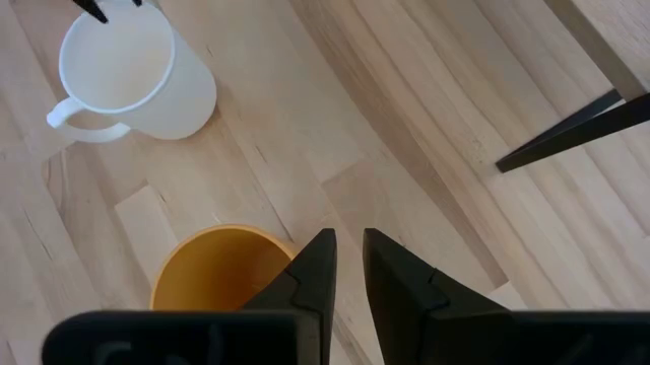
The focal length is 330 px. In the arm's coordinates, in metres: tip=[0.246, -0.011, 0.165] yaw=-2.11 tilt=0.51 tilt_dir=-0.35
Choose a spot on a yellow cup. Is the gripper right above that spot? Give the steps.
Yellow cup: at (231, 259)
Going straight down, the gripper lands at: (357, 235)
Error right in the picture ≈ -0.092 m
Error up in the picture ≈ -0.016 m
Picture right, in the arm's axes = (cos(yaw), sin(yaw)) = (cos(-2.11), sin(-2.11)) = (-0.513, -0.858)
Picture up, in the arm's axes = (-sin(yaw), cos(yaw)) = (0.858, -0.513)
Move = error right * picture right + error up * picture up = -0.092 * (-0.513, -0.858) + (-0.016) * (0.858, -0.513) = (0.033, 0.087) m
New position = tip + move = (0.246, -0.011) + (0.033, 0.087) = (0.279, 0.076) m
Distance to move = sqrt(0.033^2 + 0.087^2) = 0.093 m
Lined up (within 0.02 m)? 0.093 >= 0.02, so no
